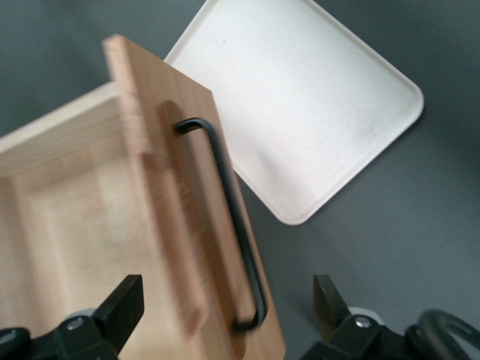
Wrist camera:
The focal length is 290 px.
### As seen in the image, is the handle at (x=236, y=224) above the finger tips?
Yes.

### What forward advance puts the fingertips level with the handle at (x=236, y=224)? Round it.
Looks like 6 centimeters.

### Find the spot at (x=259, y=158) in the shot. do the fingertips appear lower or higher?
In the shot, the fingertips appear lower than the spot at (x=259, y=158).

